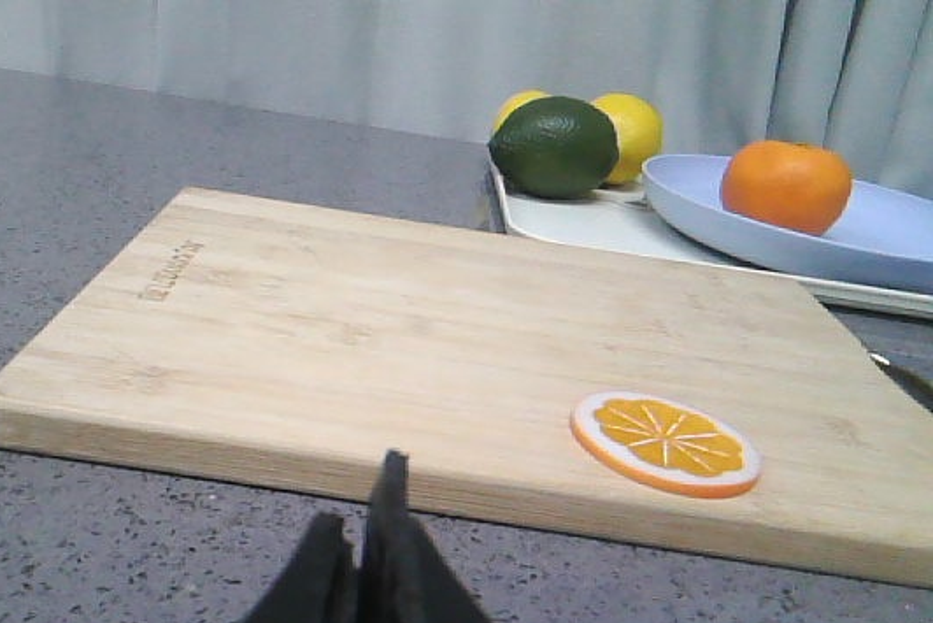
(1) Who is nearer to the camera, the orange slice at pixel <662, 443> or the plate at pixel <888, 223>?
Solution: orange slice
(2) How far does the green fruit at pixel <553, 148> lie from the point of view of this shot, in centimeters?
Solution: 56.5
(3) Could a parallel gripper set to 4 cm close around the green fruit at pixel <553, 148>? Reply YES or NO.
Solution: NO
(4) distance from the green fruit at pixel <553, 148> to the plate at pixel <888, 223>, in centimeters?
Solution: 25.4
